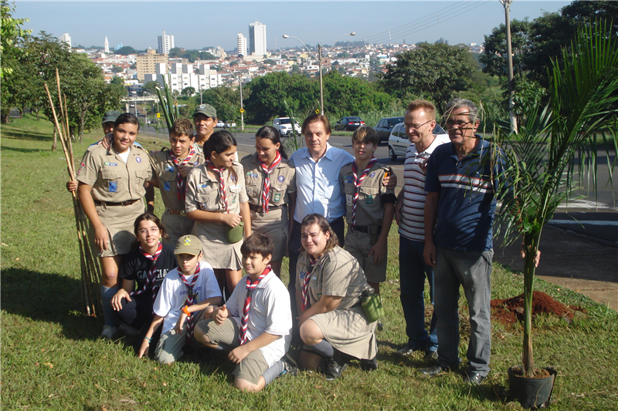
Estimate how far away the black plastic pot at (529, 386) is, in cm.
329.1
